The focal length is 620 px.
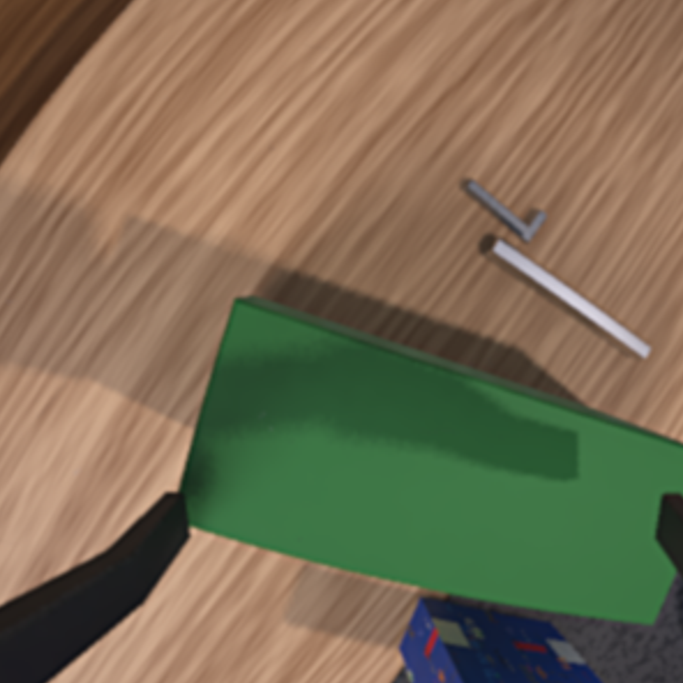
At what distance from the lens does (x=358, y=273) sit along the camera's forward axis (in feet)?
0.74

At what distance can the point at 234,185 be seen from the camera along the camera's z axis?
0.722ft

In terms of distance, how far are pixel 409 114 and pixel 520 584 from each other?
169 mm

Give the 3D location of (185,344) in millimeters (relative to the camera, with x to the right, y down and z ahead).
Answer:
(-57, 1, 223)

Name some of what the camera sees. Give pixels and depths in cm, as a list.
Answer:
- block (430, 471): 14.5 cm
- hex key (506, 213): 22.5 cm

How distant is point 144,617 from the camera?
0.23 m

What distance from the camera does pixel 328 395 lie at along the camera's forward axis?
0.14 metres

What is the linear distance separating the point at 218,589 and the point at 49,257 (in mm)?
143

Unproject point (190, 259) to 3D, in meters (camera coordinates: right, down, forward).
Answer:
(-0.055, -0.029, 0.221)

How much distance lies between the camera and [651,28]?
0.23 metres

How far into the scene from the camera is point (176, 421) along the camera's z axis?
8.86 inches

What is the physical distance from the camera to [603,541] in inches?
5.94

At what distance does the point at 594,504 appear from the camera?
0.491ft
